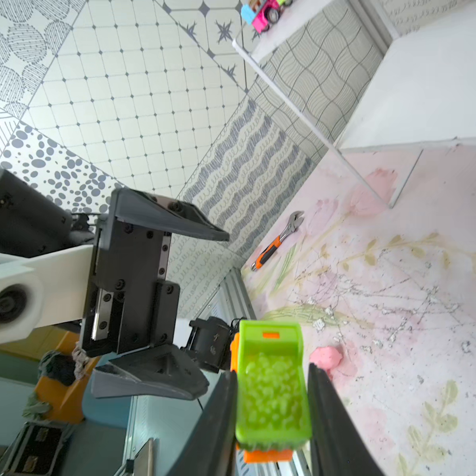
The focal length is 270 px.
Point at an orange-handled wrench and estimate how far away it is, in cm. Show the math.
Pixel: (295, 219)
Endpoints: (256, 270), (302, 211)
Span in pixels = √((302 - 256)² + (270 - 211)²) = 75 px
True span ≈ 19.3 cm
Distance = focal length · true span / span in pixels = 270 · 19.3 / 75 = 69.5 cm
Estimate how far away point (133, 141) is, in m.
0.629
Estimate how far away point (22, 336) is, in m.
0.146
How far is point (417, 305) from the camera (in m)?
0.375
